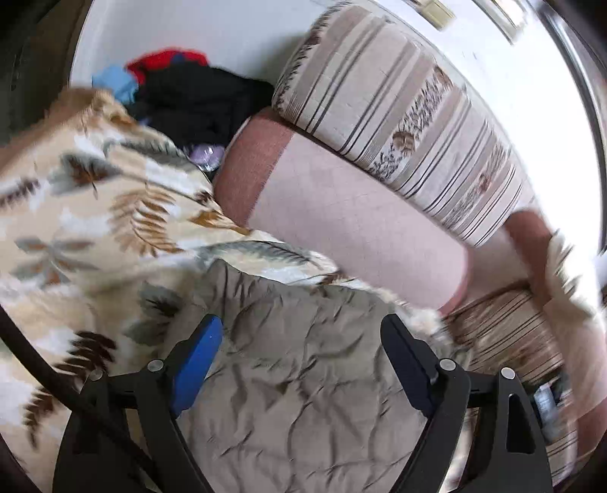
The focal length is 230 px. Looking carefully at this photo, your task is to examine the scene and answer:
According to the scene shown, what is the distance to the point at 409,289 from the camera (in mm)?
586

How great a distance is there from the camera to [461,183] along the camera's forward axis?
471 millimetres

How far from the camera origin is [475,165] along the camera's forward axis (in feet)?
1.435

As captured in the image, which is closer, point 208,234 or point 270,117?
point 208,234

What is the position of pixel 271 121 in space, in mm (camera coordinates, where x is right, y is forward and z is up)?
(-64, 423, 271)

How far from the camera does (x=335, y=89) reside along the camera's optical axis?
13.66 inches

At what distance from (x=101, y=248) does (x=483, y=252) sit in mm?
1071

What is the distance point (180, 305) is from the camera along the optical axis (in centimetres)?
29.0

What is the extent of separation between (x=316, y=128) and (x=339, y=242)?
24.1 centimetres

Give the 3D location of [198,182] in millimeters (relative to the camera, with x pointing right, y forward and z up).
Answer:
(-204, 414, 139)

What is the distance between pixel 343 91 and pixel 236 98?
247 mm

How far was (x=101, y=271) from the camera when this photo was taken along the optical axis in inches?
9.04

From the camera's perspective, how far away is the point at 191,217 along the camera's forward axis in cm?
37.8

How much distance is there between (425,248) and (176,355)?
0.595 m

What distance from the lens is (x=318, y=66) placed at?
31.8 centimetres

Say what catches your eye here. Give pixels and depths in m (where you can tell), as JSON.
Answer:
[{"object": "rounded pink bolster", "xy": [352, 224], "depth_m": 0.478}, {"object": "jacket", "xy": [296, 372]}, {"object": "plush blanket", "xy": [95, 212]}]

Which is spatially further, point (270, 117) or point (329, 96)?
point (270, 117)

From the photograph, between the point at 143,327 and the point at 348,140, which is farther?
the point at 348,140
